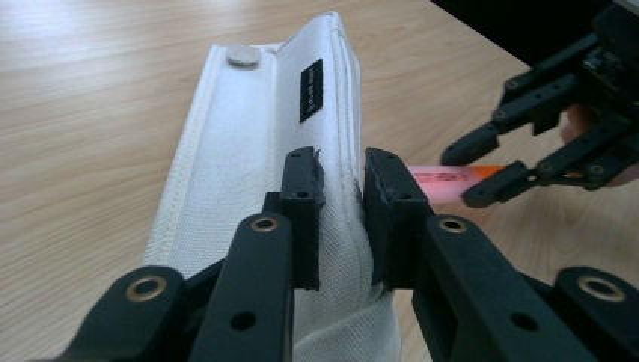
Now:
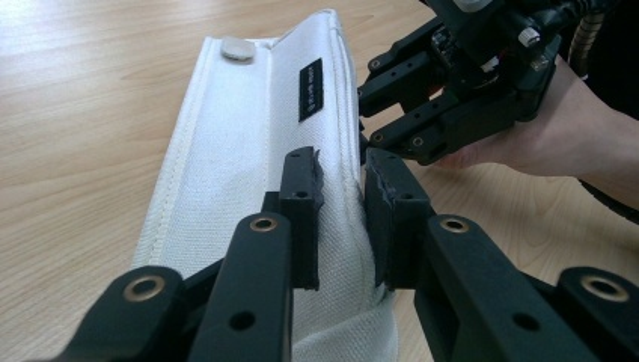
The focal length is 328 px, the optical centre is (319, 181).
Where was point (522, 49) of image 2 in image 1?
moved
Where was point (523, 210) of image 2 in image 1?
[552, 218]
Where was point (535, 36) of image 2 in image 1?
moved
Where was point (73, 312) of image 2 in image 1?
hidden
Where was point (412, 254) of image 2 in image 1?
on the gripper
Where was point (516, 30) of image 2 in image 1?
moved
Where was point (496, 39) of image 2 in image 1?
moved
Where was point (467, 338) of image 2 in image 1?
on the gripper
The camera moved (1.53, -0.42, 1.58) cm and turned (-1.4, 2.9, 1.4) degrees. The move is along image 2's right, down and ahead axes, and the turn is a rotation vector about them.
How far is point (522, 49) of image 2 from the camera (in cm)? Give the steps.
In image 1: it moved, so can't triangulate
Estimated depth ≈ 14.3 cm
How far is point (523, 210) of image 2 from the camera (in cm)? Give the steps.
In image 1: (552, 218)
Lens distortion: small
Without the rotation = (552, 218) rotated by (1.4, -2.9, -1.4) degrees = (528, 204)
Shift in y = 204 − 210 = -6 px, too small to triangulate
Estimated depth ≈ 27.5 cm
